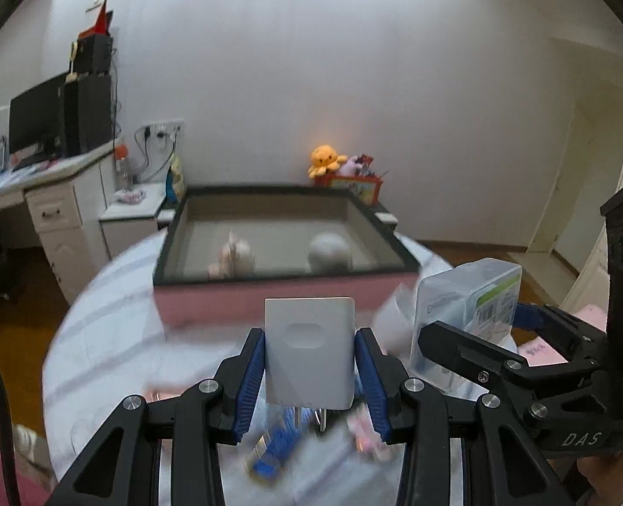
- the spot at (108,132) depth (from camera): 0.923 m.
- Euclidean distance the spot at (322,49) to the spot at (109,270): 1.373 m.
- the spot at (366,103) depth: 1.285 m.
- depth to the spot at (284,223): 0.426 m.
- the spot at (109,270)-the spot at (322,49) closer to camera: The spot at (109,270).
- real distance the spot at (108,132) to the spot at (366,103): 1.364 m.
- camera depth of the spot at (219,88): 1.073 m.
